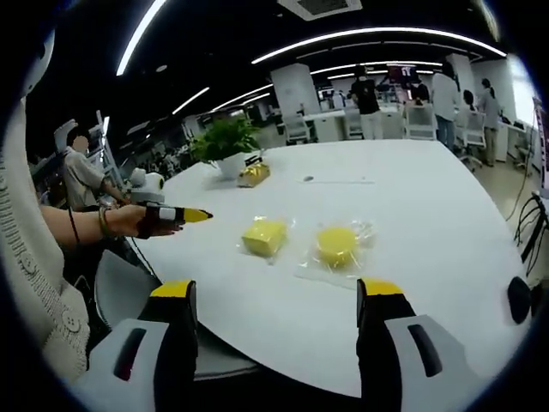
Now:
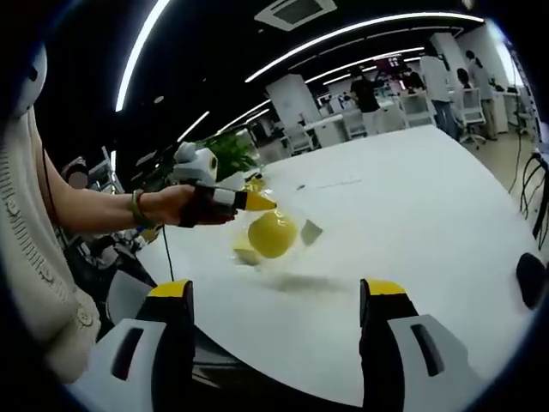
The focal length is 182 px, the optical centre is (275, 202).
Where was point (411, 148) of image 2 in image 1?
[418, 160]
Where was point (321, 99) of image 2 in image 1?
[323, 92]
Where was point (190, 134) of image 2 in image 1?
[187, 107]
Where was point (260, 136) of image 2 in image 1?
[255, 119]
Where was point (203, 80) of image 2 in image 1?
[210, 54]
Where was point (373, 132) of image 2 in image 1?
[370, 135]
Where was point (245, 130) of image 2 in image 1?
[241, 111]
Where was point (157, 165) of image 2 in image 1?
[148, 135]
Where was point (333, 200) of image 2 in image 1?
[344, 198]
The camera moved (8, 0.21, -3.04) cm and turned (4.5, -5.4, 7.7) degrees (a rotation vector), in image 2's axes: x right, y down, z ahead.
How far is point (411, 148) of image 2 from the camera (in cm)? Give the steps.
Match in image 1: (418, 160)
Lens distortion: too large to triangulate
Depth by eye ≈ 57.4 cm
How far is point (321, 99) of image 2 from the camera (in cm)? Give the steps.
Match in image 1: (323, 92)
Lens distortion: too large to triangulate
Depth by eye ≈ 505.8 cm
